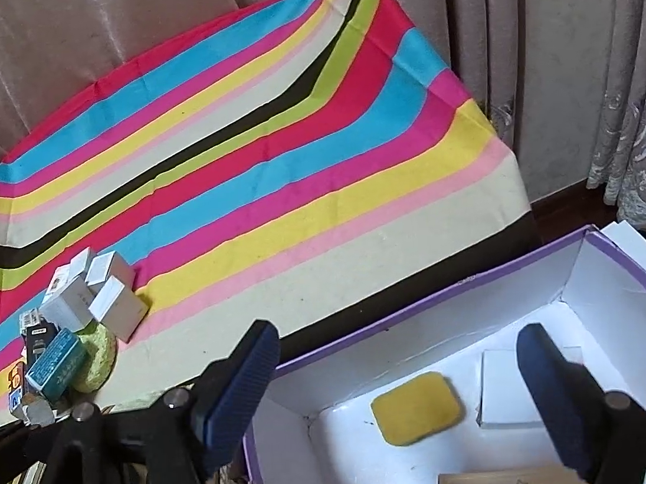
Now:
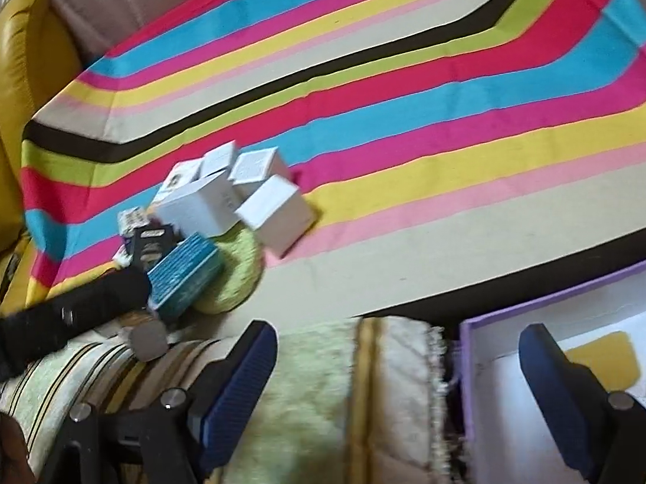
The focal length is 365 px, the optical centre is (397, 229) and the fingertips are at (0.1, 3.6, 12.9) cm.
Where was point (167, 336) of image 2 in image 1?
[53, 411]
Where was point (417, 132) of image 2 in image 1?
[226, 217]
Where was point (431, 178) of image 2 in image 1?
[229, 260]
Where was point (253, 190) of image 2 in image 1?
[99, 290]
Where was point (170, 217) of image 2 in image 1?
[49, 316]
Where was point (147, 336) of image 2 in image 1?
[40, 411]
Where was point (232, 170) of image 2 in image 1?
[87, 273]
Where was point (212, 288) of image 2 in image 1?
[81, 371]
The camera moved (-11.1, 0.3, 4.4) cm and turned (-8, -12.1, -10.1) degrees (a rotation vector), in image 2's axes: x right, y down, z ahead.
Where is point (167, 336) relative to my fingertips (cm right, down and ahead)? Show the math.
Same point in image 1: (53, 411)
Lens distortion: too large to triangulate
Depth ≈ 19.2 cm
Right of the camera ≈ -14.8 cm
Down from the camera ≈ 6.9 cm
Offset = (right, down, depth) - fingertips = (-14.8, 6.9, 19.2) - (0.1, 3.6, 12.9) = (-14.9, 3.3, 6.3) cm
Would closing now pinch that exact spot? no
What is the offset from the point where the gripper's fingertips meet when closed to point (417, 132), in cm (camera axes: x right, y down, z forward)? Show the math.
Same point in image 1: (226, 217)
Lens distortion: too large to triangulate
Depth ≈ 32.6 cm
Right of the camera ≈ 1.8 cm
Down from the camera ≈ -8.9 cm
Offset = (right, down, depth) - fingertips = (1.8, -8.9, 32.6) - (0.1, 3.6, 12.9) = (1.7, -12.5, 19.7) cm
Would closing now pinch that exact spot? no
